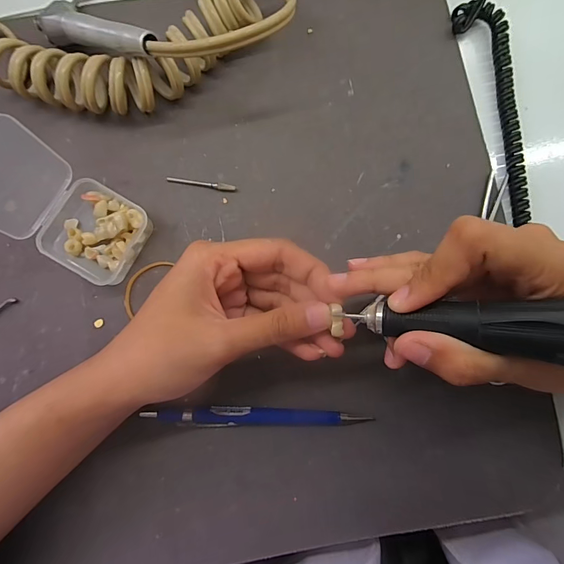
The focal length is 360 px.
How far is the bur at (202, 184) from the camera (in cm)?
24.4
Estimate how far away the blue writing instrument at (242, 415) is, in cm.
21.8
